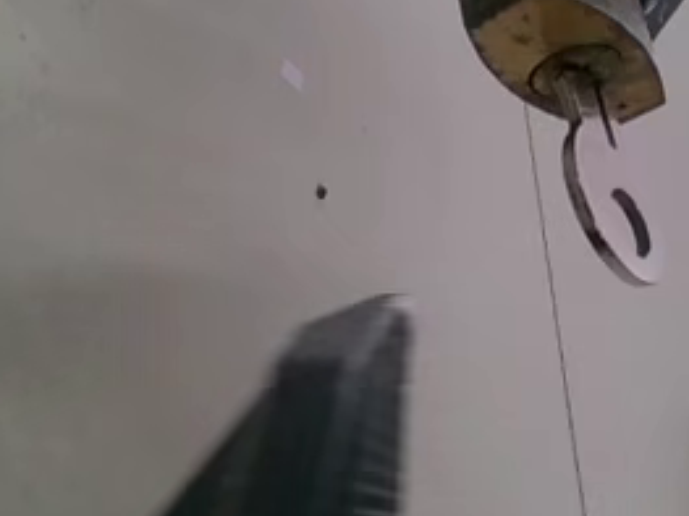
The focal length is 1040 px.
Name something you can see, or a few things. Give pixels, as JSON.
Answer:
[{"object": "thin wire ring", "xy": [609, 223]}]

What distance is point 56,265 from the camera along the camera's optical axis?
153 mm

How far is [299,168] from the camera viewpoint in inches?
7.94

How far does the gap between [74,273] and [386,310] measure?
0.065 metres

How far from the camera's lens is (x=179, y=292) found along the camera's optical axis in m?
0.169

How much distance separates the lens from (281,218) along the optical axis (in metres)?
0.193

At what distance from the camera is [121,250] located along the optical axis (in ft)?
0.534

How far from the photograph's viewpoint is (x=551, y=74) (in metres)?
0.094

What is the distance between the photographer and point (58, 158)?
159 mm

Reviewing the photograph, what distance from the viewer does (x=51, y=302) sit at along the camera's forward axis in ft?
0.492

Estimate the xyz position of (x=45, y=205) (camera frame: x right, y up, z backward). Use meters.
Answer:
(-0.043, 0.008, -0.155)

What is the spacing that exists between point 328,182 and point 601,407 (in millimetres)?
114

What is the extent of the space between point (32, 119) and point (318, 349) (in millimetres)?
85

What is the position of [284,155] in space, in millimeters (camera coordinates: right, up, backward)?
(-11, 20, -199)
